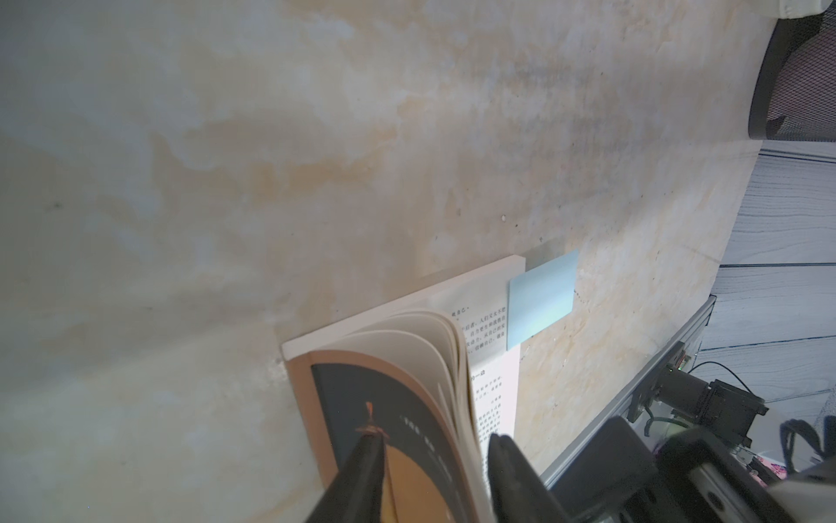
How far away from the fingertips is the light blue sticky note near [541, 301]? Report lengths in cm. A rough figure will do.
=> Around 16 centimeters
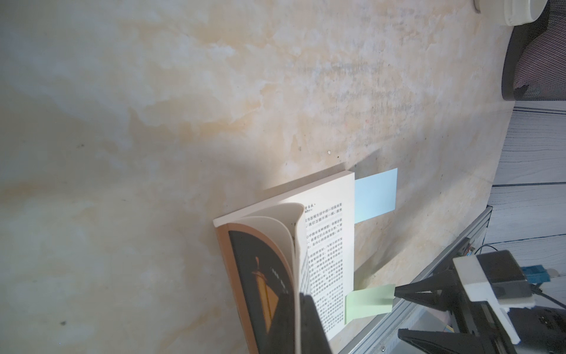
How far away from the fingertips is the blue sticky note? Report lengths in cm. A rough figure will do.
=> Around 20 centimeters
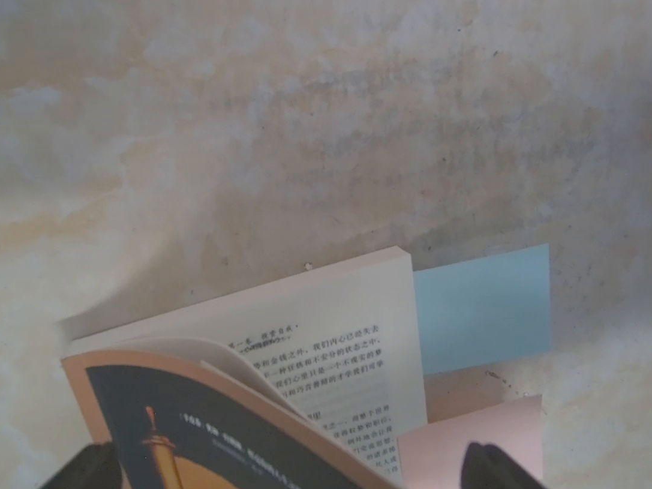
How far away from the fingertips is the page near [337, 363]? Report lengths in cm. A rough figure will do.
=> Around 10 centimeters
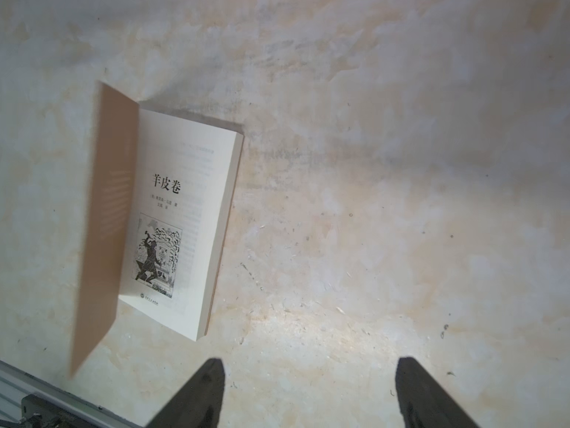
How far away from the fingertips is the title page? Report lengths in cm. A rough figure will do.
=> Around 24 centimeters
